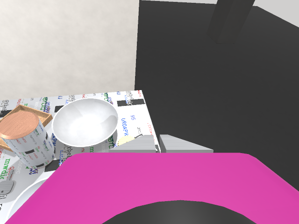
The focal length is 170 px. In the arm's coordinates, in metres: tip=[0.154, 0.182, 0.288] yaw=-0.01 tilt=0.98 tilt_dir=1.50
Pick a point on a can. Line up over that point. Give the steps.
Can: at (27, 139)
Going straight down, the gripper lands at: (138, 213)
Gap right in the image ≈ -0.209 m
Gap up in the image ≈ 0.094 m
Image right, in the arm's axes = (cos(yaw), sin(yaw)) = (cos(-0.01), sin(-0.01)) = (1.000, -0.010)
Image up, in the arm's axes = (-sin(yaw), cos(yaw)) = (0.010, 1.000)
Move = gap right × image right + gap up × image up = -0.209 × (1.000, -0.010) + 0.094 × (0.010, 1.000) = (-0.208, 0.096) m
New position = tip + move = (0.154, 0.182) + (-0.208, 0.096) = (-0.054, 0.278) m
Distance to move = √((-0.208)² + 0.096²) = 0.229 m
Lined up before moving (within 0.02 m)? 0.229 ≥ 0.02, so no
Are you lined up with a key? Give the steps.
Key: at (6, 184)
Going straight down, the gripper lands at: (138, 213)
Gap right in the image ≈ -0.270 m
Gap up in the image ≈ 0.049 m
Image right, in the arm's axes = (cos(yaw), sin(yaw)) = (cos(-0.01), sin(-0.01)) = (1.000, -0.010)
Image up, in the arm's axes = (-sin(yaw), cos(yaw)) = (0.010, 1.000)
Move = gap right × image right + gap up × image up = -0.270 × (1.000, -0.010) + 0.049 × (0.010, 1.000) = (-0.270, 0.052) m
New position = tip + move = (0.154, 0.182) + (-0.270, 0.052) = (-0.116, 0.234) m
Distance to move = √((-0.270)² + 0.052²) = 0.275 m
Lined up (within 0.02 m)? 0.275 ≥ 0.02, so no
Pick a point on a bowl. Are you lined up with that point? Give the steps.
Bowl: at (85, 122)
Going straight down, the gripper lands at: (138, 213)
Gap right in the image ≈ -0.155 m
Gap up in the image ≈ 0.221 m
Image right, in the arm's axes = (cos(yaw), sin(yaw)) = (cos(-0.01), sin(-0.01)) = (1.000, -0.010)
Image up, in the arm's axes = (-sin(yaw), cos(yaw)) = (0.010, 1.000)
Move = gap right × image right + gap up × image up = -0.155 × (1.000, -0.010) + 0.221 × (0.010, 1.000) = (-0.153, 0.223) m
New position = tip + move = (0.154, 0.182) + (-0.153, 0.223) = (0.001, 0.405) m
Distance to move = √((-0.153)² + 0.223²) = 0.270 m
Lined up (within 0.02 m)? 0.270 ≥ 0.02, so no
